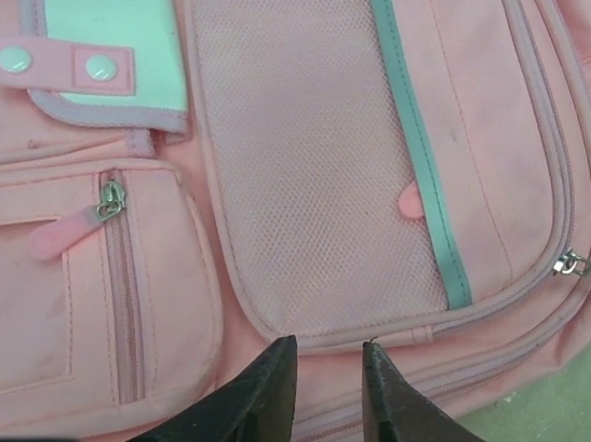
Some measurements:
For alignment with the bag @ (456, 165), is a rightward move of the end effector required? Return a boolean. True
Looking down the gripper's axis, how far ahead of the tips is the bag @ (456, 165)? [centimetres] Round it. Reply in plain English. The axial distance from the jaws to the bag @ (456, 165) is 9 cm.
